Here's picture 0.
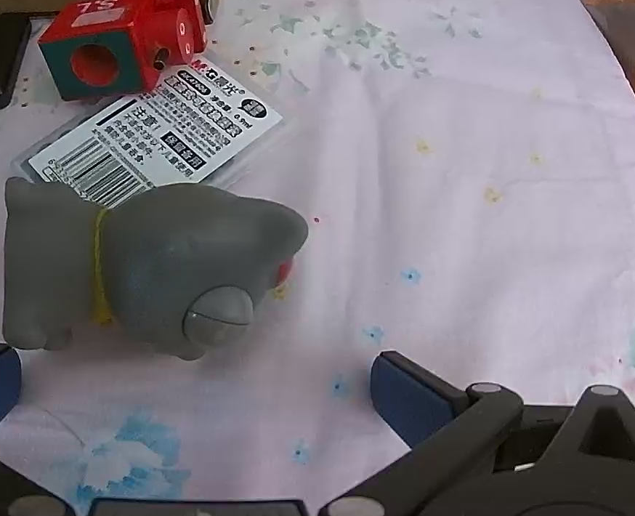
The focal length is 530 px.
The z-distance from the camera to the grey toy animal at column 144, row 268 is 0.114 m.
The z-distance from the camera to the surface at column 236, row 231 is 0.116 m.
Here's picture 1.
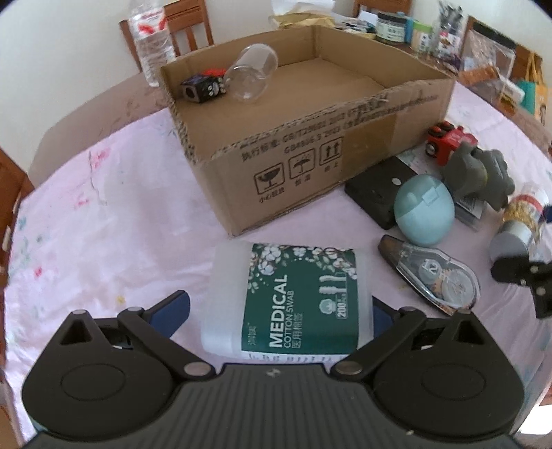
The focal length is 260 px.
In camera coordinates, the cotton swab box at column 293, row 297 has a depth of 0.119 m.
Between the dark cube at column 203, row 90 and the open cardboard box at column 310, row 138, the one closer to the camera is the open cardboard box.
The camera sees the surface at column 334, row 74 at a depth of 0.301 m.
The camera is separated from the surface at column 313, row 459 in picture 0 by 0.145 m.
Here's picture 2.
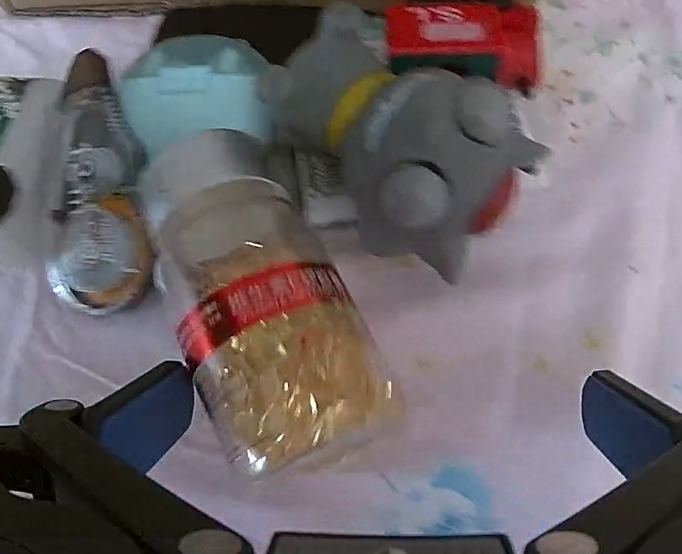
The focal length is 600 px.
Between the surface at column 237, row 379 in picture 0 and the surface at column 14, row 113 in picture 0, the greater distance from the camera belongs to the surface at column 14, row 113 in picture 0.
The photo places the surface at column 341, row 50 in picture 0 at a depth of 0.219 m.
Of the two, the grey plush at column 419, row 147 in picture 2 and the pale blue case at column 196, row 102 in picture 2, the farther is the pale blue case.
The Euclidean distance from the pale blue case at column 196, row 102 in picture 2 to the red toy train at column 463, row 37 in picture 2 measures 0.085 m.
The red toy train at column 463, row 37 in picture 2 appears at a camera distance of 0.168 m.
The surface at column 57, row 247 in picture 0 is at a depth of 0.115 m.
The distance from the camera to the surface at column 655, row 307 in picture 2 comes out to 0.172 m.
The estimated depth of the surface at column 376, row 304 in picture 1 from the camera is 0.113 m.
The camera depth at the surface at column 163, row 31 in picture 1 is 0.306 m.
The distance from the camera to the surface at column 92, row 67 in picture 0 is 0.163 m.
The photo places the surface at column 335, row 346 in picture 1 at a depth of 0.107 m.
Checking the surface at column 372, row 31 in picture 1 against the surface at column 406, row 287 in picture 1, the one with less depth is the surface at column 406, row 287 in picture 1.
